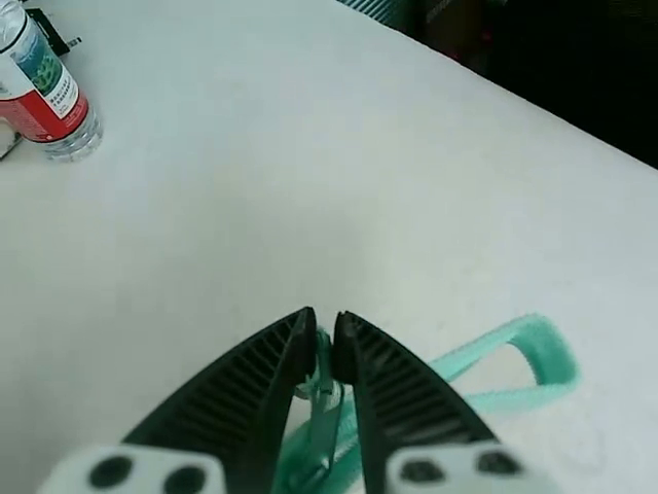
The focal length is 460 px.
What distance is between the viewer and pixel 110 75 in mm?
436

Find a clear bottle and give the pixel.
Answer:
(41, 93)

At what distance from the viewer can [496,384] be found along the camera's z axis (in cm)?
33.1

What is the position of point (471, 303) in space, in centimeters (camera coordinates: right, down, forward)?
(10.3, 4.3, 35.5)

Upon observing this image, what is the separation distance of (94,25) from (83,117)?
0.134 metres

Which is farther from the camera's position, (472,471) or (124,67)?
(124,67)

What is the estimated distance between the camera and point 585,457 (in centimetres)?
31.5

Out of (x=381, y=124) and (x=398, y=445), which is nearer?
(x=398, y=445)

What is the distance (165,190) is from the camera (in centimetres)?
39.2

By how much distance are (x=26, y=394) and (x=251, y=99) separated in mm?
296

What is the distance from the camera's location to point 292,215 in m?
0.383

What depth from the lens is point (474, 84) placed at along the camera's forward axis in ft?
1.406

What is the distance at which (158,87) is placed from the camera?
0.431 meters

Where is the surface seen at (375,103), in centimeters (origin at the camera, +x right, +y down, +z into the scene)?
(3.5, -13.1, 42.3)

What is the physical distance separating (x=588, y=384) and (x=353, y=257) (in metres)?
0.193

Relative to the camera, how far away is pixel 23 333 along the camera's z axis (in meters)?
0.348

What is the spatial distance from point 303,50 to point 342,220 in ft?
0.598

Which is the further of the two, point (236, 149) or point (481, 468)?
point (236, 149)
